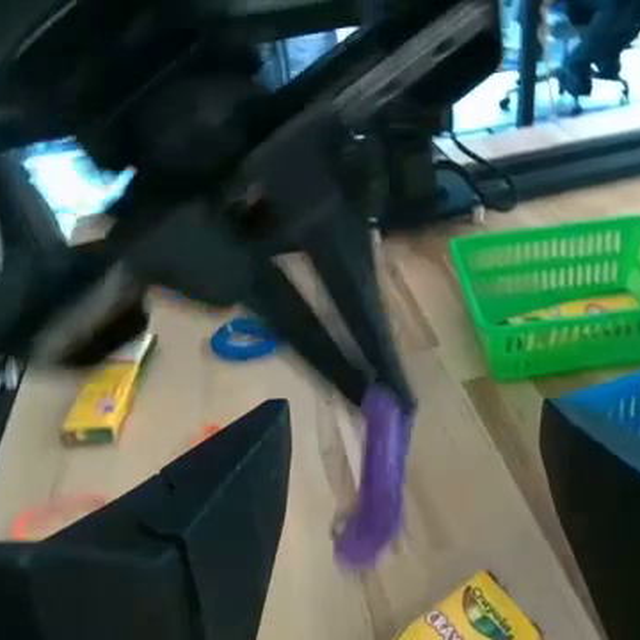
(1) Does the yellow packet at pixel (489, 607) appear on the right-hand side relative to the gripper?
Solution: yes
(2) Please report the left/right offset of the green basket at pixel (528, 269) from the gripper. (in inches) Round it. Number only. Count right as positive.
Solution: 4
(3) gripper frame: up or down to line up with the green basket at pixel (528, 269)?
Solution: down
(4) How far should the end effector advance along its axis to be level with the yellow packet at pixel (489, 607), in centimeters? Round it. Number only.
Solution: 10
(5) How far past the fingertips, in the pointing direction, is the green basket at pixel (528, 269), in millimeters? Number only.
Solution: 341
